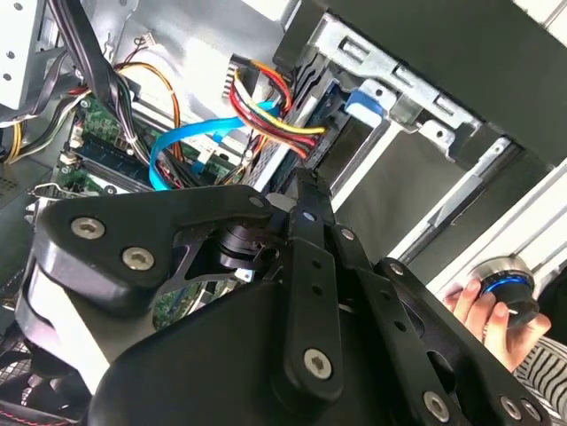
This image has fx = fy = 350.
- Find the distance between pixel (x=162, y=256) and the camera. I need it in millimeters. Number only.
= 75
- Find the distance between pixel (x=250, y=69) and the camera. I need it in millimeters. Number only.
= 171
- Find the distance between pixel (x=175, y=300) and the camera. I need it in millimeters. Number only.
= 416
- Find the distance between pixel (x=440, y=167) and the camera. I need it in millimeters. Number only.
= 212
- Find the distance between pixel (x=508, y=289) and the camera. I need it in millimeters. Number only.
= 378
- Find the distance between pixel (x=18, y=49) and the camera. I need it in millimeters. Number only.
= 143
